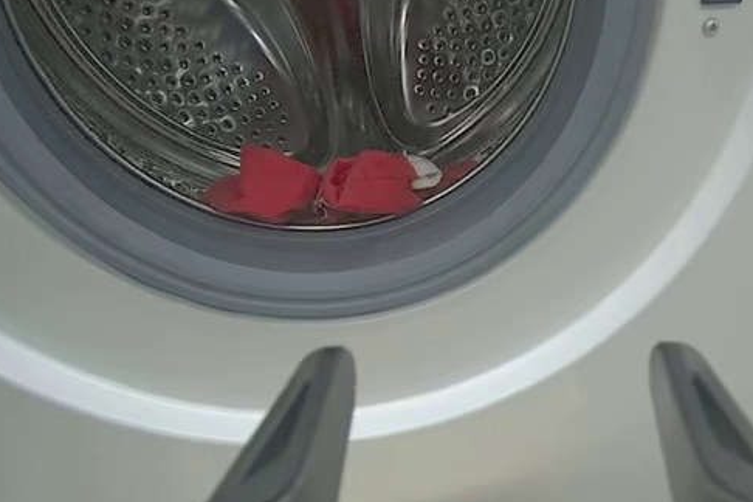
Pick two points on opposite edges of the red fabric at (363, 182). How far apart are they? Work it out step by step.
Physical size ≈ 4.9 cm
Edge pixels: (323, 182), (411, 182)
Size in the image = 411 - 323 = 88 px
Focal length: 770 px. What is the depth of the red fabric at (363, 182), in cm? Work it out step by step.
Depth = focal length × physical size / size in the image = 770 × 4.9 / 88 = 42.9 cm
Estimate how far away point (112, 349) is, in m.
0.377
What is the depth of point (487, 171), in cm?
40.2
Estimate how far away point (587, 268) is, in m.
0.407
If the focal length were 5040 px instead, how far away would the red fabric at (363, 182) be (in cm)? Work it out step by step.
Depth = focal length × physical size / size in the image = 5040 × 4.9 / 88 = 280.6 cm
